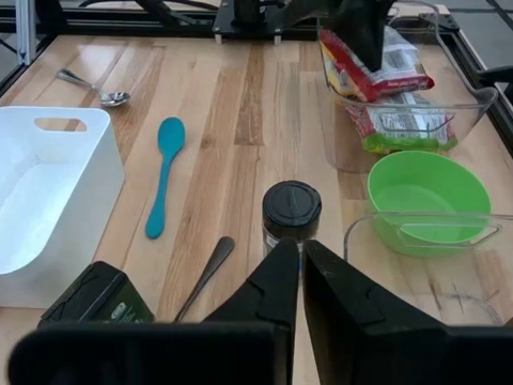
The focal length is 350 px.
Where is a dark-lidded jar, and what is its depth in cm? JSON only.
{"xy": [293, 206], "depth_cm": 25.4}
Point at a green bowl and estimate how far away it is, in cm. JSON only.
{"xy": [419, 182], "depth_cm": 39.6}
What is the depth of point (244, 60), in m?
0.595
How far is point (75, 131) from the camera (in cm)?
42.6
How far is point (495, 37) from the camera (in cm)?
260.8
